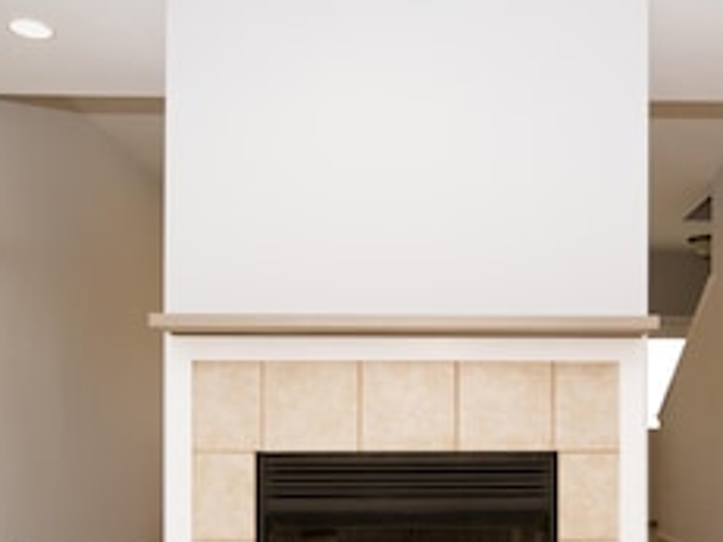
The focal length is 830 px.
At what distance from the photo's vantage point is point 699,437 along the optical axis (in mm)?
6134

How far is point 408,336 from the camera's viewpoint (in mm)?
2860

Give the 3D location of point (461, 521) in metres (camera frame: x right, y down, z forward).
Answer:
(0.35, 0.87, 2.74)

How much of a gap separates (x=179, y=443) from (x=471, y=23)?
177 centimetres

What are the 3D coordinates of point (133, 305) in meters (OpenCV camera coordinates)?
(-1.56, 0.30, 6.06)

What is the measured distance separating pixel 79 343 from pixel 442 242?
3.06m

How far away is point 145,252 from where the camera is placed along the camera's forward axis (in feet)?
20.9

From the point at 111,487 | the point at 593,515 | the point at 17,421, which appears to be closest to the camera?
the point at 593,515

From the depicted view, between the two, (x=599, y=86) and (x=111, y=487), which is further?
(x=111, y=487)

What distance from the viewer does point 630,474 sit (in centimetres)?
271

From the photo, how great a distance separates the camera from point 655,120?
4904mm

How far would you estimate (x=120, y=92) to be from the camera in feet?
13.5

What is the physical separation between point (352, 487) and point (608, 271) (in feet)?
3.81

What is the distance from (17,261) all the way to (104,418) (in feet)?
4.39

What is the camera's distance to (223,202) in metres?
3.00

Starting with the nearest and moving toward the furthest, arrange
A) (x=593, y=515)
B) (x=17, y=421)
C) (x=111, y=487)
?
(x=593, y=515)
(x=17, y=421)
(x=111, y=487)

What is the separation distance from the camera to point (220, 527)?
280 centimetres

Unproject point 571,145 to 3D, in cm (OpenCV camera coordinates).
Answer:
(74, -41, 293)

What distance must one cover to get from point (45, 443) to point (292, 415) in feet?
7.84

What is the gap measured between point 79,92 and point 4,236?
861 millimetres

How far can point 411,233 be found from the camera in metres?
2.93

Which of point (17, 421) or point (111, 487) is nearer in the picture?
point (17, 421)

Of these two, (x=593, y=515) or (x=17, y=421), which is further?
(x=17, y=421)
